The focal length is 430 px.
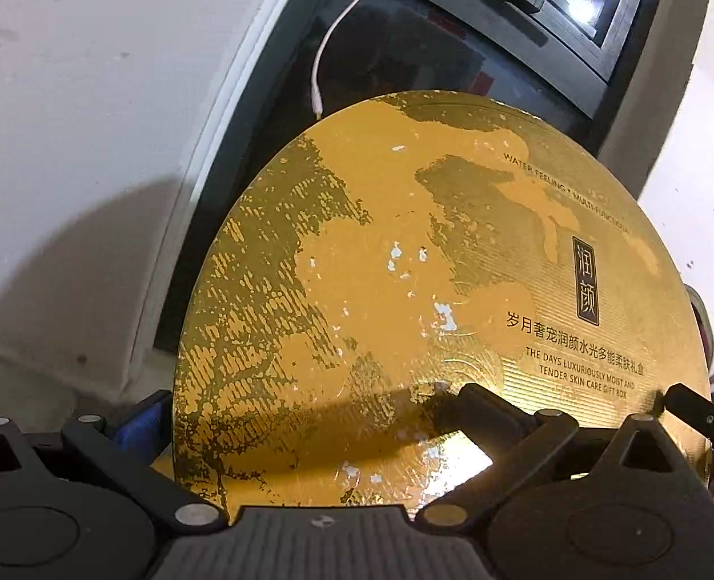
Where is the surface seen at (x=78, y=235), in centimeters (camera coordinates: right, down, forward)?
(-30.4, -6.0, 39.1)

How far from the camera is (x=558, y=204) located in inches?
7.85

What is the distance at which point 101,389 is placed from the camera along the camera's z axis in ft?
1.56

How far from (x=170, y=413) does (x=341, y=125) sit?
0.12m

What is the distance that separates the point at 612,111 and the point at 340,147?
53.8 cm

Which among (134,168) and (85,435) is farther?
(134,168)

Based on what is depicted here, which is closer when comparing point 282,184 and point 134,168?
point 282,184

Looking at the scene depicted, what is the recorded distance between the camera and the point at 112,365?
1.529 ft

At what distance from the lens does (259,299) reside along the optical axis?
0.13 m

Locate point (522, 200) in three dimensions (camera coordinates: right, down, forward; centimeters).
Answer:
(8.0, -4.2, 18.9)

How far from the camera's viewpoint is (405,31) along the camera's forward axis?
1.433 ft

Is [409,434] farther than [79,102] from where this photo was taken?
No

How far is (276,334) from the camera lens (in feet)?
0.42

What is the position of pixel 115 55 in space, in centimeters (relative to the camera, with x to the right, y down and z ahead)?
(-23.1, -23.0, 31.8)

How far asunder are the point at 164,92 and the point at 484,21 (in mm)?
382

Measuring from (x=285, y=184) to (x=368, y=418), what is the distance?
0.09 metres

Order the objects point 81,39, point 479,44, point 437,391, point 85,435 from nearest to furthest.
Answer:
1. point 85,435
2. point 437,391
3. point 81,39
4. point 479,44

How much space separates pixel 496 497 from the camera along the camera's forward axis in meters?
0.07

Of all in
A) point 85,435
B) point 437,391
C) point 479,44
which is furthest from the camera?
point 479,44

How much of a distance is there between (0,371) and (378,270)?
0.48 m

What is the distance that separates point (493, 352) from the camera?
15.8 cm

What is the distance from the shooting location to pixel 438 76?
1.535 feet

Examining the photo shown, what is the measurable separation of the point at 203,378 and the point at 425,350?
0.07 meters
